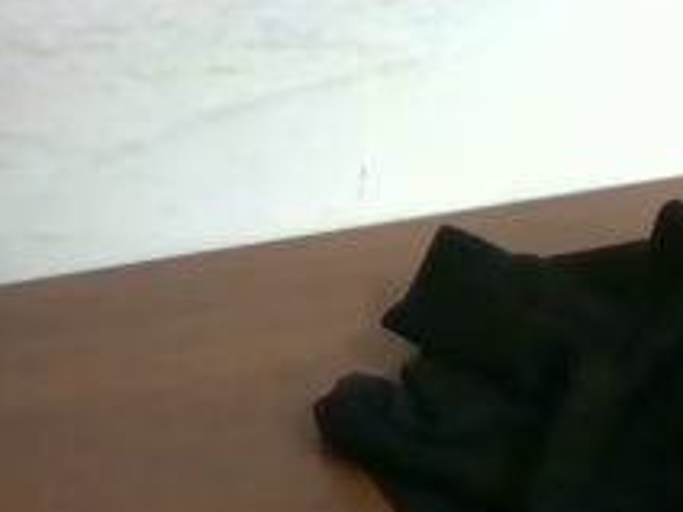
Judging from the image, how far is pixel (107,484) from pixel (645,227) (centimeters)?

~34.6 centimeters

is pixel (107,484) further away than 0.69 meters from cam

no

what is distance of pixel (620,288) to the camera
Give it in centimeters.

~48.7 centimeters

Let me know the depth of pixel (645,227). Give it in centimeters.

~61.1 centimeters

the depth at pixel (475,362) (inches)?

~18.2 inches

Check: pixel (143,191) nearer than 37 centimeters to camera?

no

